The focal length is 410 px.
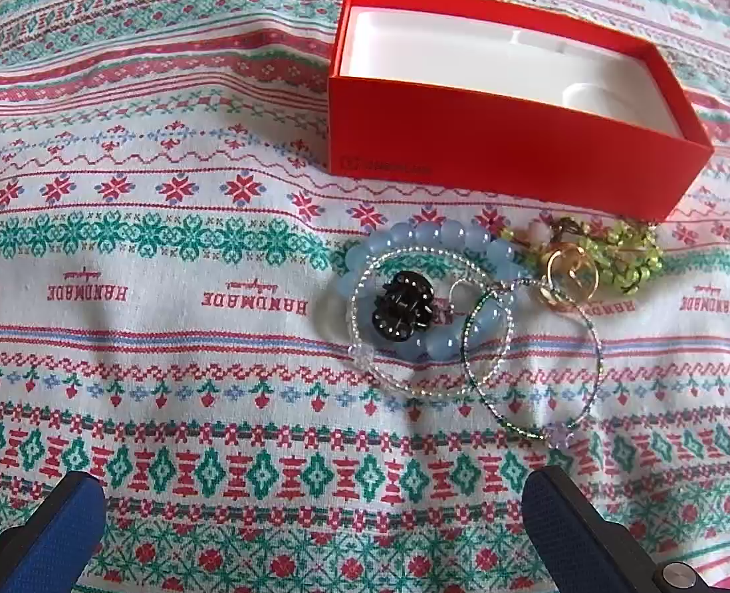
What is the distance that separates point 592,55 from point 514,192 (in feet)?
0.342

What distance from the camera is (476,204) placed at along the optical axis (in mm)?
222

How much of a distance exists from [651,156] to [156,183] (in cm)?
22.3

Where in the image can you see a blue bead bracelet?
(432, 237)

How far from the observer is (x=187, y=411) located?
16.0cm

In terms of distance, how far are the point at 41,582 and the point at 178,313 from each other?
0.124 metres

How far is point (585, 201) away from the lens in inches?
8.73

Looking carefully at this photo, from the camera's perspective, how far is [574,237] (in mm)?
210

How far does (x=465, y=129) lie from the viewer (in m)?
0.194

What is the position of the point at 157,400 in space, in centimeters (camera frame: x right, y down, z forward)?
(-7.5, 3.8, 16.3)

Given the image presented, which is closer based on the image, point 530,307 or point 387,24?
point 530,307

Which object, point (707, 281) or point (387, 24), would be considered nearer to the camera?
point (707, 281)

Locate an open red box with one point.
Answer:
(508, 140)

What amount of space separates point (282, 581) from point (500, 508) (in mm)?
76

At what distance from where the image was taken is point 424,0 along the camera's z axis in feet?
0.745

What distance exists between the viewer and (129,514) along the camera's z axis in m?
0.139

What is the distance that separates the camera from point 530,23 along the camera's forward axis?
0.229 metres

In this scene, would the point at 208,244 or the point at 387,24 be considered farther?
the point at 387,24

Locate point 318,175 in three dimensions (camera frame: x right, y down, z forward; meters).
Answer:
(-0.021, -0.057, 0.223)
